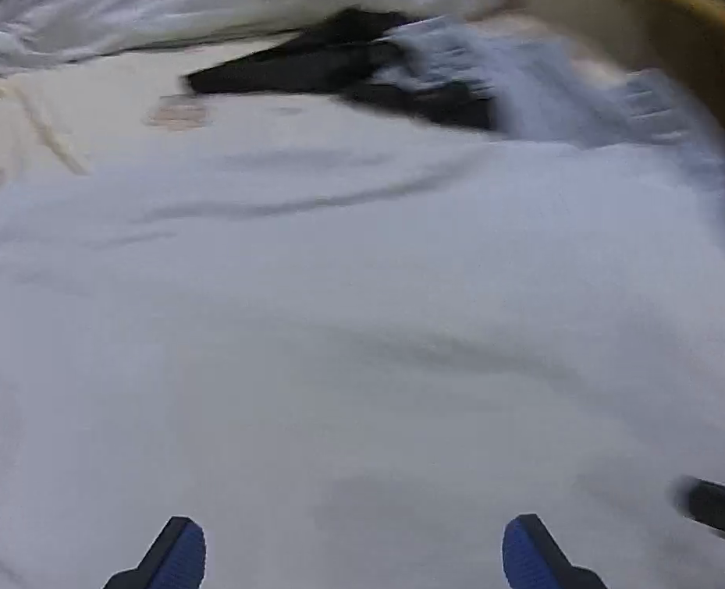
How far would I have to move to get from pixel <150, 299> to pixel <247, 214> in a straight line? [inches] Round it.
3 in.
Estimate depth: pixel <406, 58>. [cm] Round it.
46 cm.
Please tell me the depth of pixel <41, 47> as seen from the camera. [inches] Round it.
21 in.
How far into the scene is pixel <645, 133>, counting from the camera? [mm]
489 mm.
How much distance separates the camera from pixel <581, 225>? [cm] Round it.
34 cm.
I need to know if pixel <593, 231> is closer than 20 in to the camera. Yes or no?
Yes.
